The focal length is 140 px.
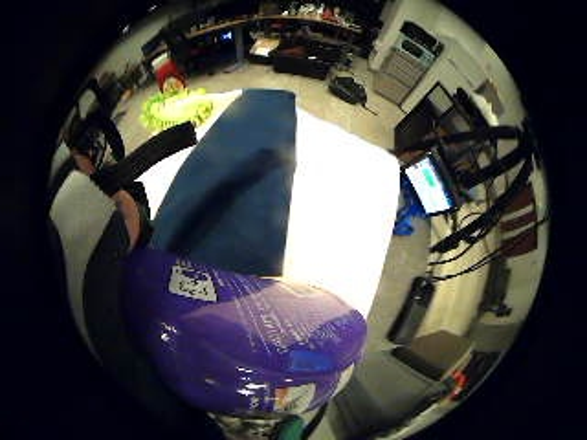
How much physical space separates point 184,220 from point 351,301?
0.917ft

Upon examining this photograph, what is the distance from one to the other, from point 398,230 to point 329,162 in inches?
7.55

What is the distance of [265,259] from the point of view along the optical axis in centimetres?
19.2

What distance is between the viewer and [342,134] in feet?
0.879

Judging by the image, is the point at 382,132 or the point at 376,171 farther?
the point at 382,132

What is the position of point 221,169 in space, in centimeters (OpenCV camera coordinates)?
(-10.2, -5.6, 16.4)

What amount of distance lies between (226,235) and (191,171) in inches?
4.14

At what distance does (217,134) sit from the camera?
0.583 ft

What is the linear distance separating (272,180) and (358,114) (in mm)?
1348

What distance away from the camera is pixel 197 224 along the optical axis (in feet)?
0.537

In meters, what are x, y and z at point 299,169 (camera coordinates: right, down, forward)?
(0.003, -0.074, 0.234)

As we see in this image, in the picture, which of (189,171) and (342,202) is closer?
(189,171)

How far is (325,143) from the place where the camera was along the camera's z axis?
0.255 meters

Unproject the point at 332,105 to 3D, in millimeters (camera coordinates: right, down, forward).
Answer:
(320, -977, 1040)

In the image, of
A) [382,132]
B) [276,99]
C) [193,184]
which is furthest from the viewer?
[382,132]

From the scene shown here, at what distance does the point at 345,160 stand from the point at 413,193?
18.2 cm

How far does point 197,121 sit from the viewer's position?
223 millimetres

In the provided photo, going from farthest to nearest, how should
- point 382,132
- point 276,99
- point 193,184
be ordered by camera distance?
point 382,132
point 276,99
point 193,184

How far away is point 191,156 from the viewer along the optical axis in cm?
16.4

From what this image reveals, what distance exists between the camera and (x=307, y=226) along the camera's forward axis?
0.218m

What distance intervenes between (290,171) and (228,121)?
136mm

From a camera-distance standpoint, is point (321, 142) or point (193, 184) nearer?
point (193, 184)

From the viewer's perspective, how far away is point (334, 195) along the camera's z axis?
23.4 centimetres
